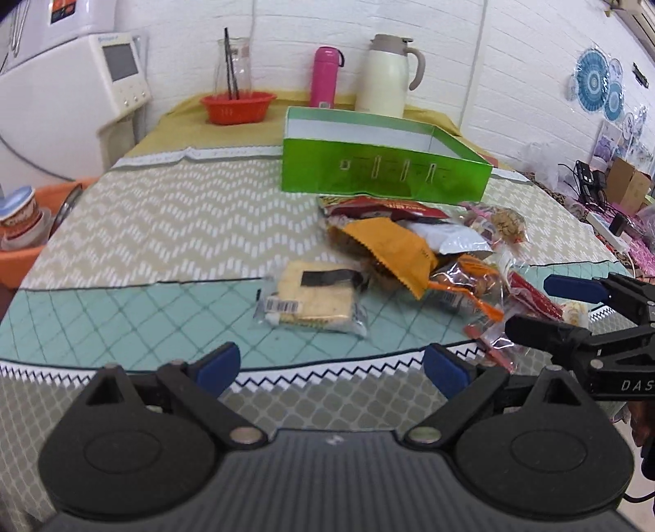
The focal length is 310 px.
need width of the cracker packet @ (317, 296)
In metres, please. Answer: 0.074
Tell me the distance between the camera and the red basket @ (224, 111). In metres, please. Answer: 0.565
